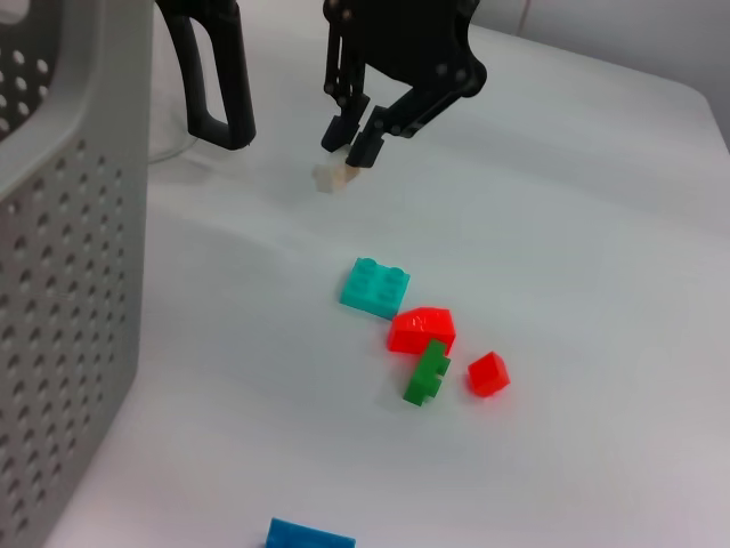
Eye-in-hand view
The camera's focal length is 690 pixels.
Do you know how wide the teal block near [373, 290] is? [mm] Digits only. 30
Quick one: depth of the green block near [424, 385]? [mm] Digits only. 314
If I drew a straight line from the black handle near [234, 85] to the teal block near [373, 290], how long would it be? [mm] Digits only. 140
